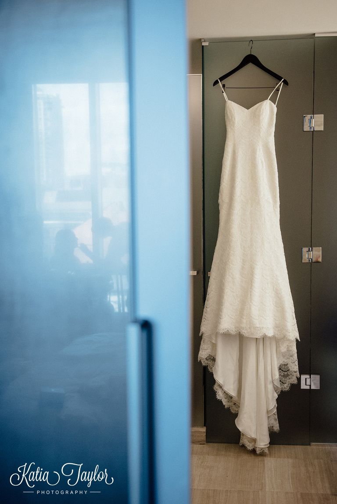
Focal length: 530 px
So how far away from us is the black velvet hanger at <255, 62> in this picture?
Looks like 312cm.
Estimate the actual length of the black velvet hanger at <255, 62>.
It's about 42cm long.
Measure longest side of the lace wedding gown at <249, 281>.
About 190cm.
